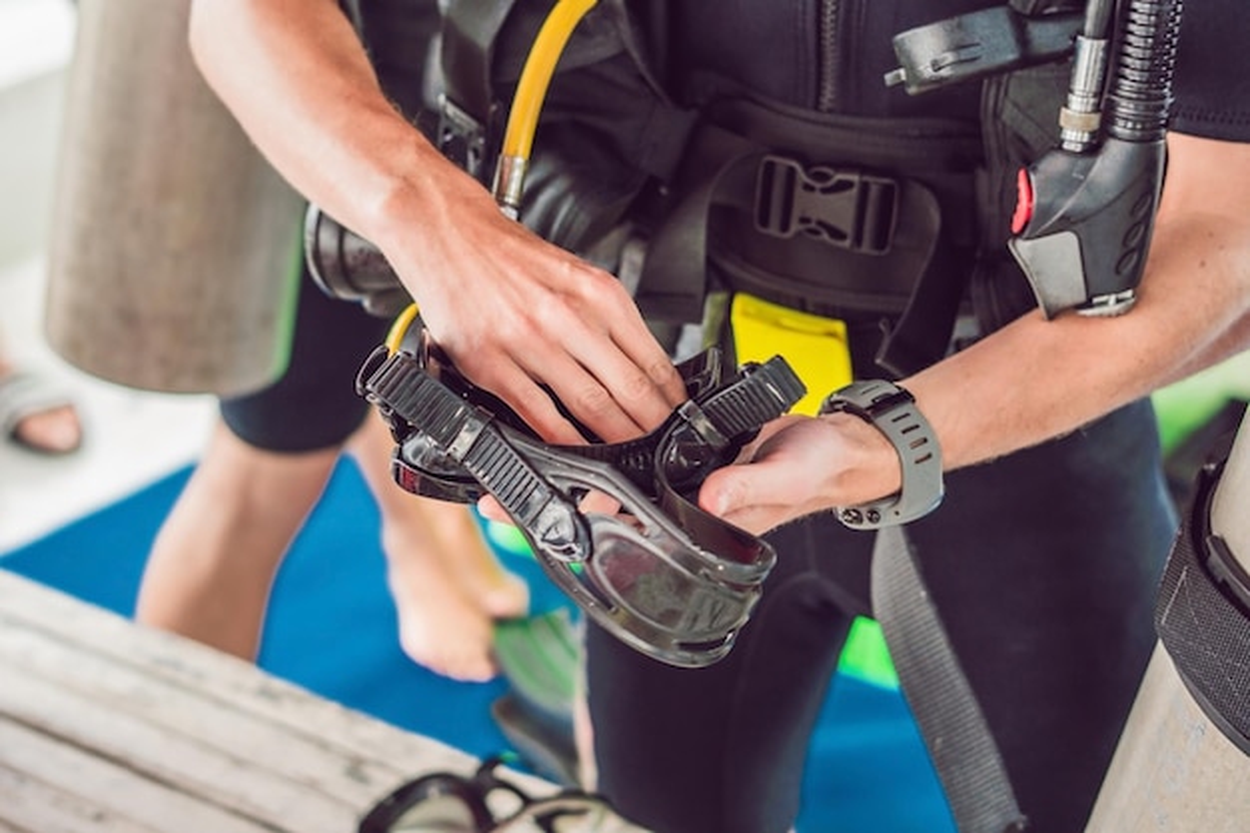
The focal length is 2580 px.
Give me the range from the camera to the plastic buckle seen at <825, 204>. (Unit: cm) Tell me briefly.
Around 134 centimeters.
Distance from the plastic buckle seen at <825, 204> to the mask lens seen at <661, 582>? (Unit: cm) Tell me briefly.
Close to 32 centimeters.
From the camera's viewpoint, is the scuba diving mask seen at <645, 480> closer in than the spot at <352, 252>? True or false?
true
